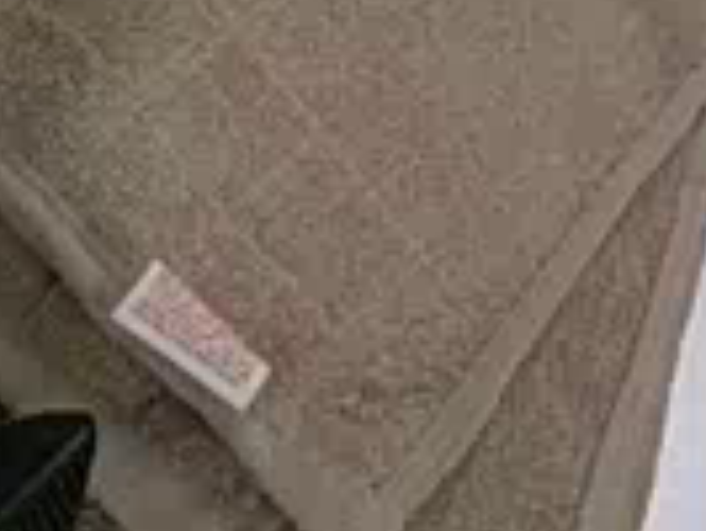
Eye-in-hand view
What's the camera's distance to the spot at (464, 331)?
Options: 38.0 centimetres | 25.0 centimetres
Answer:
25.0 centimetres
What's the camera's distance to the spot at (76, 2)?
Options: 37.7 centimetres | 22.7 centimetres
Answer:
22.7 centimetres
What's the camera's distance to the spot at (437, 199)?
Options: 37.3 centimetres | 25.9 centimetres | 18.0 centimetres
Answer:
25.9 centimetres
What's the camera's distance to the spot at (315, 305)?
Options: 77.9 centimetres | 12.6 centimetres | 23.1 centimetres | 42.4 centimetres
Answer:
23.1 centimetres
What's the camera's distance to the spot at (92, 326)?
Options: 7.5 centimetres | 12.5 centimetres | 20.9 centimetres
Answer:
20.9 centimetres
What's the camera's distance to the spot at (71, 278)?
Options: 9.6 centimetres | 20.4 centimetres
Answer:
20.4 centimetres
